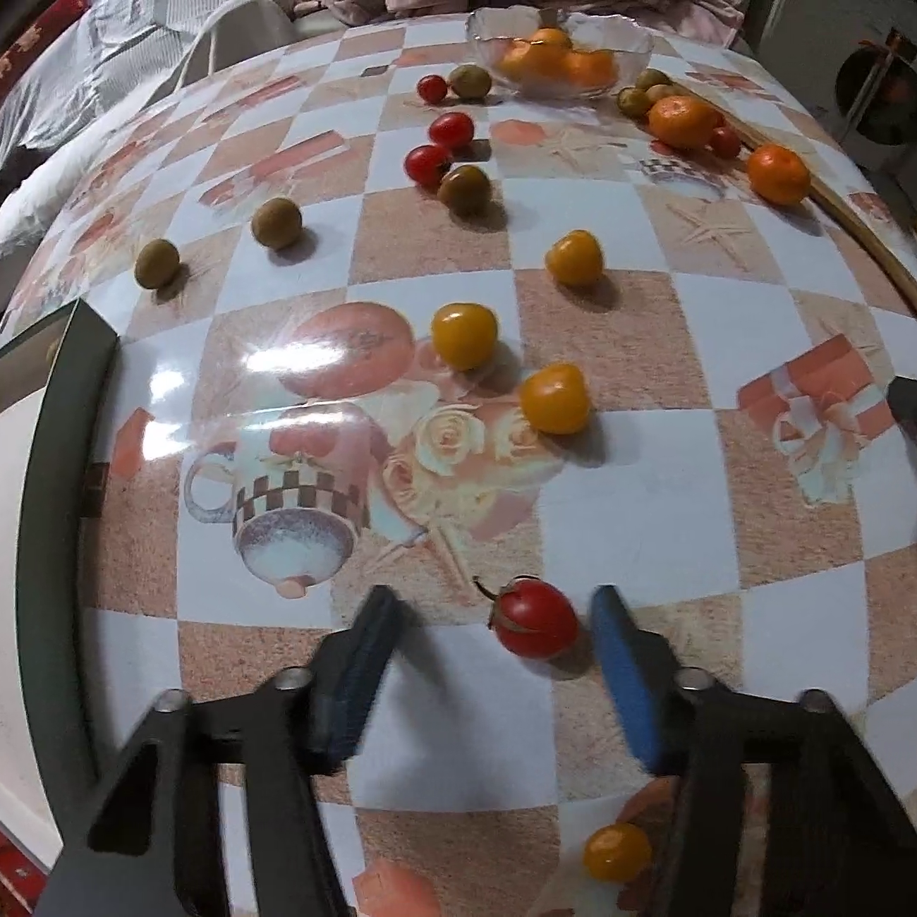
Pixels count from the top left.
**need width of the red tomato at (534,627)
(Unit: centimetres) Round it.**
2

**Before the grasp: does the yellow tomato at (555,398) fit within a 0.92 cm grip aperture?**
No.

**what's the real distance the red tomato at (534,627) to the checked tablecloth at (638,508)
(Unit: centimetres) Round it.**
5

